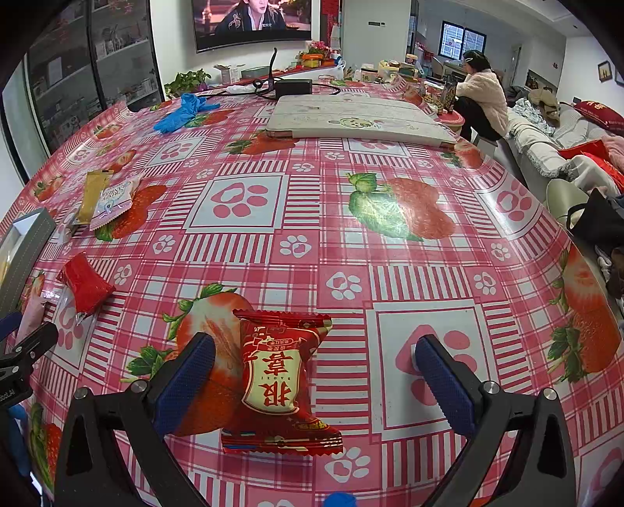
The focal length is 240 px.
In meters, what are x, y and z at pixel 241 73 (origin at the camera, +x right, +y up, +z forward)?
(-0.737, 1.929, 1.750)

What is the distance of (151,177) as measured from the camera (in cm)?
21.4

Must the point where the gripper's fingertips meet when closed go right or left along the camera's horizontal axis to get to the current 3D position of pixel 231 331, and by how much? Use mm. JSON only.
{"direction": "left", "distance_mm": 45}

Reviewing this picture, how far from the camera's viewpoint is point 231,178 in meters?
0.20

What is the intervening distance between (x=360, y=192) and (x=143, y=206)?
0.20 metres

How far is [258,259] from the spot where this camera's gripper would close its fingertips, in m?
0.06

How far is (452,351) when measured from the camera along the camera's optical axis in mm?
108

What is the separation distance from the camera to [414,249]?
149 mm

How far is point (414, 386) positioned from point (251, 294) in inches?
3.88

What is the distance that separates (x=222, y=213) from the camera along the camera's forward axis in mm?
169

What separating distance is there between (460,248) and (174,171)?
0.917 feet

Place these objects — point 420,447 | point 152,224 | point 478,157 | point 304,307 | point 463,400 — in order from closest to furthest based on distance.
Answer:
point 463,400
point 420,447
point 304,307
point 152,224
point 478,157

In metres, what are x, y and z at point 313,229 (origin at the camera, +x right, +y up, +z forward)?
(-0.001, 0.024, 0.159)

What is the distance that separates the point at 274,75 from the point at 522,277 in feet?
9.10

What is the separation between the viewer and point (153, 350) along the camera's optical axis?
0.11 m

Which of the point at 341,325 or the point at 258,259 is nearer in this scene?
the point at 341,325

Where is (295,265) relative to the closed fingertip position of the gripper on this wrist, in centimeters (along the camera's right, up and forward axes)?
(-1.3, 3.7, 1.3)

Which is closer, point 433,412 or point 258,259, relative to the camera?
point 433,412

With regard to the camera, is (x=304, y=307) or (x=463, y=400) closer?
(x=463, y=400)

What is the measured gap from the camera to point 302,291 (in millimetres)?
132

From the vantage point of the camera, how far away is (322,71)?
244.2 centimetres

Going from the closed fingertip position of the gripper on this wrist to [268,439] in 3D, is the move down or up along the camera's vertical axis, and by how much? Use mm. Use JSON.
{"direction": "down", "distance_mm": 27}

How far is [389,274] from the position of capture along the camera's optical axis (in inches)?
5.44

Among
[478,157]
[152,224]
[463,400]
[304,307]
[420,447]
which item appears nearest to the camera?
[463,400]

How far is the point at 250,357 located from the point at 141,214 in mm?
178

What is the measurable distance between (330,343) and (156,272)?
12.2 cm

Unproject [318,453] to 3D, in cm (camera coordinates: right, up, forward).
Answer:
(0.1, -6.9, 6.9)
